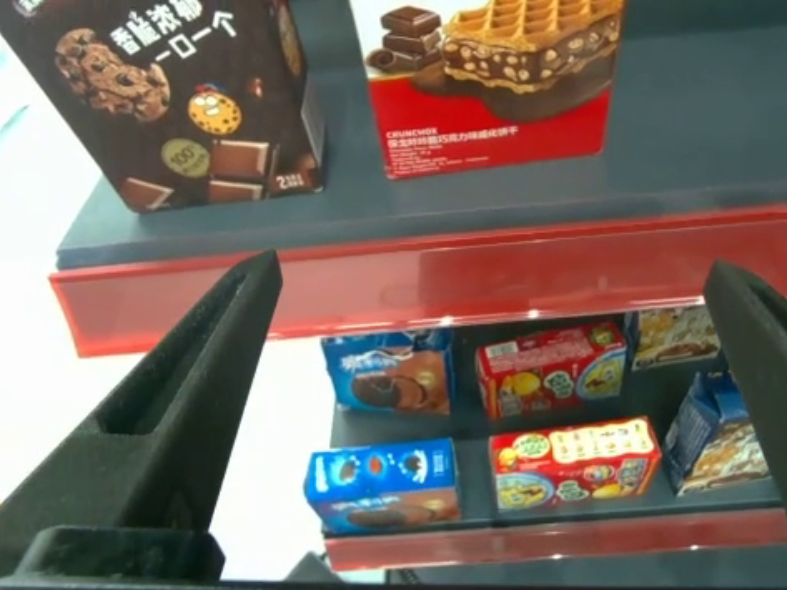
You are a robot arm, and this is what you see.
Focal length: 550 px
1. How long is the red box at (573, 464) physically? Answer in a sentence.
Measured along its longest side, the red box at (573, 464) is about 5.7in.
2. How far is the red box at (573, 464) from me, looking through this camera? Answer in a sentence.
Seen from the camera, the red box at (573, 464) lies at a depth of 18.7in.
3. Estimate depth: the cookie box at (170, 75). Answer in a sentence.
The cookie box at (170, 75) lies at roughly 7.8in from the camera.
